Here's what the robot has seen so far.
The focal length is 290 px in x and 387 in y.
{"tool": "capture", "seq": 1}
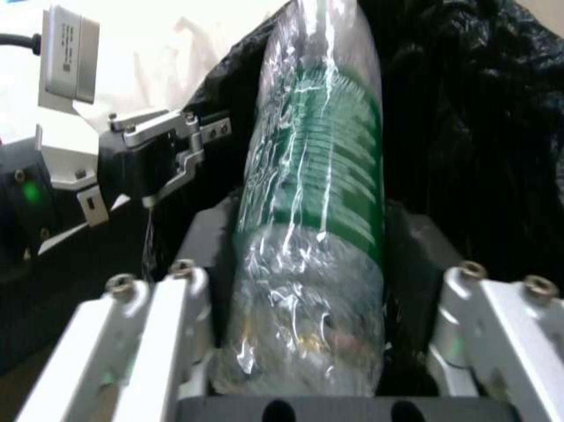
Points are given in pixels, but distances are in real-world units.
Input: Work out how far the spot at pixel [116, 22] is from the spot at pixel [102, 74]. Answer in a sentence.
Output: A string stretched from the spot at pixel [116, 22] to the spot at pixel [102, 74] would measure 62 millimetres.
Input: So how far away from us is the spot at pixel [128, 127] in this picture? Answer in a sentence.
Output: The spot at pixel [128, 127] sits 203 millimetres from the camera.
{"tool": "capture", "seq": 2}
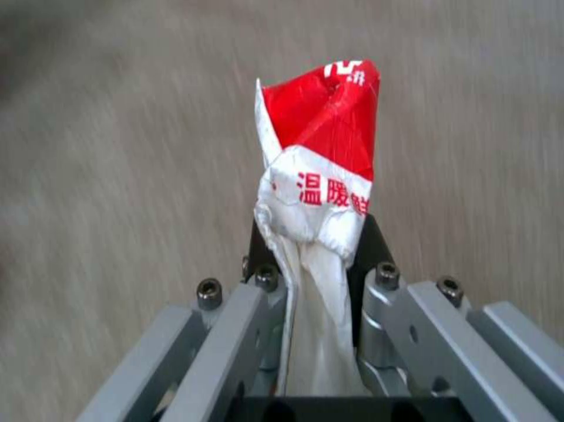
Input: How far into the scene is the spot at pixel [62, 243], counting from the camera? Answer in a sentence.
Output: The spot at pixel [62, 243] sits 241 millimetres from the camera.
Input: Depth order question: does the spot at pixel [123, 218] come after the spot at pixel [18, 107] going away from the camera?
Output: No.
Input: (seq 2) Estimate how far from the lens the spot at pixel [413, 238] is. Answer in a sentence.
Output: In camera coordinates, the spot at pixel [413, 238] has a depth of 206 millimetres.
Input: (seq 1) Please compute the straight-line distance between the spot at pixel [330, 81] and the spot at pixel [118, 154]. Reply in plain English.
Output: Straight-line distance, the spot at pixel [330, 81] to the spot at pixel [118, 154]: 148 millimetres.
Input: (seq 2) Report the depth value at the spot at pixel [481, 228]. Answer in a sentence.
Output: The distance between the lens and the spot at pixel [481, 228] is 204 millimetres.
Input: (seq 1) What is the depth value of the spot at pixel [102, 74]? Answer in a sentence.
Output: The spot at pixel [102, 74] is at a depth of 401 millimetres.
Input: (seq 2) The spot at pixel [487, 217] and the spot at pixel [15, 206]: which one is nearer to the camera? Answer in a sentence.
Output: The nearer to the camera, of the spot at pixel [487, 217] and the spot at pixel [15, 206], is the spot at pixel [487, 217].
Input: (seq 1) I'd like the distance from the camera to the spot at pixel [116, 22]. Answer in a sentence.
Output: The estimated depth of the spot at pixel [116, 22] from the camera is 409 millimetres.
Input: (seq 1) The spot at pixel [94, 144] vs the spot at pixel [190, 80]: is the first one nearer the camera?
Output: Yes.
